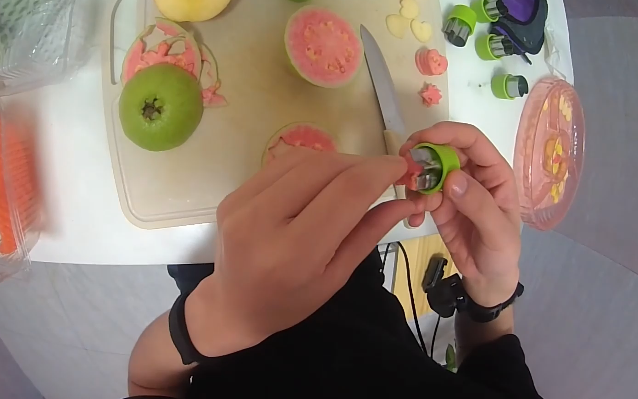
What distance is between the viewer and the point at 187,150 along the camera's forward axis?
0.689 feet

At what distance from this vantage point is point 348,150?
250 mm

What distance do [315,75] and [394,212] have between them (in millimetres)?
112

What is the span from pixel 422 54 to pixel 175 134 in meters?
0.23

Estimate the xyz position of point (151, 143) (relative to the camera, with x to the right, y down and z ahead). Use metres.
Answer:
(-0.125, -0.041, 0.183)

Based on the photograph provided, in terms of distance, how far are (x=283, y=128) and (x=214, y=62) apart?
8.0cm

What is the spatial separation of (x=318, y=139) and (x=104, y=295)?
4.201ft

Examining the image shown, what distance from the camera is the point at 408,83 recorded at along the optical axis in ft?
0.81

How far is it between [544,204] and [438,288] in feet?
1.01

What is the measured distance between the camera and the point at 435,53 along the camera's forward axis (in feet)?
0.74

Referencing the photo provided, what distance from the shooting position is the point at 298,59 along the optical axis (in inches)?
7.07

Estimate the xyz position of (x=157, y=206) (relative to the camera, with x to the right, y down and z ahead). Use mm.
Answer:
(-138, 7, 215)

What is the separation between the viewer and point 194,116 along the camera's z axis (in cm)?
19.8

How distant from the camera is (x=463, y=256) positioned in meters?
0.22

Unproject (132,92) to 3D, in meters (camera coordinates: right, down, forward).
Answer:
(-0.135, -0.076, 0.162)

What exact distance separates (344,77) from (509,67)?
0.26 m

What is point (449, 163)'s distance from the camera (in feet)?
0.53

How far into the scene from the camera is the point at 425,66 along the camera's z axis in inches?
9.24
